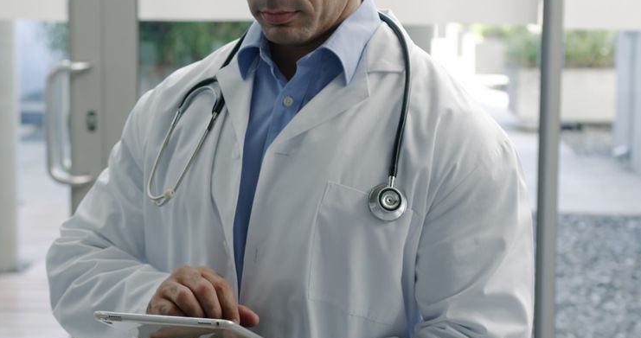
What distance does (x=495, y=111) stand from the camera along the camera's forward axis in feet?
7.48

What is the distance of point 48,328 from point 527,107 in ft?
4.24

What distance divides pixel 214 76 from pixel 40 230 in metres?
1.17

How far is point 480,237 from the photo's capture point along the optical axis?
118 cm

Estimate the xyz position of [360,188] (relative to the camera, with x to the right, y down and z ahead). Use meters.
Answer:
(0.05, 0.02, 1.22)

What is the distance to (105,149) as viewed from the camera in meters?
2.30

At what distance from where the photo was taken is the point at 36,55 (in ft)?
7.61

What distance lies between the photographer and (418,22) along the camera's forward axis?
221 centimetres

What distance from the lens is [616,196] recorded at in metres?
2.33

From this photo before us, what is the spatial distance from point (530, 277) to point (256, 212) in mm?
355

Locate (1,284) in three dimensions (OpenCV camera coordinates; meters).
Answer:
(-0.81, 0.29, 2.43)

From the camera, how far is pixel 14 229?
240cm

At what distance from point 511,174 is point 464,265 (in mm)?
134

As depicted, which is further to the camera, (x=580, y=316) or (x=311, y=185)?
(x=580, y=316)

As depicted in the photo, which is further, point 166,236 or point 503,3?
point 503,3

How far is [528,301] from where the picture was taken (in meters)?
1.21

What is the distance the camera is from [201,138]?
1.33 m

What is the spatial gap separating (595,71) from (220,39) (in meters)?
0.87

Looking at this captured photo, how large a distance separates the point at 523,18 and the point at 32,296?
137cm

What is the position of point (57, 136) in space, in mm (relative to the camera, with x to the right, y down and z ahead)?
(-639, -80, 2328)

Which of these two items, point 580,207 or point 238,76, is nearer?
point 238,76
